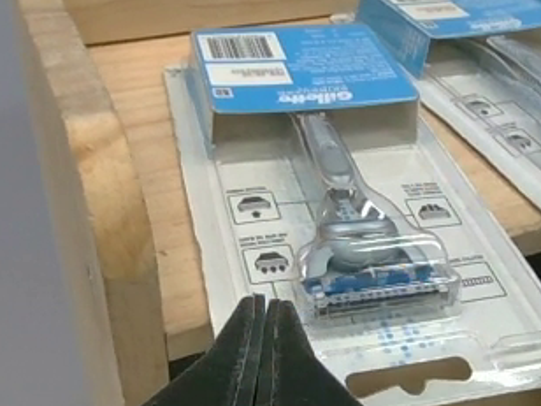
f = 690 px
**The spot at pixel x=106, y=176 or the spot at pixel x=264, y=173: which one is nearer the camera? Format: JSON**
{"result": "spot at pixel x=106, y=176"}

**quick check: the spot at pixel x=143, y=178 or the spot at pixel x=127, y=371 closer to cam? Format: JSON**
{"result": "spot at pixel x=127, y=371"}

**How far do you reckon the spot at pixel x=127, y=371 is from the spot at pixel x=106, y=176 (mm)? Format: JSON**
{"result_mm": 59}

**Give me the range from the camera to the spot at pixel x=408, y=401. (in mm) Format: JSON**
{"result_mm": 180}

**distance camera the spot at pixel x=74, y=139
(in mm) Format: JSON**
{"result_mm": 181}

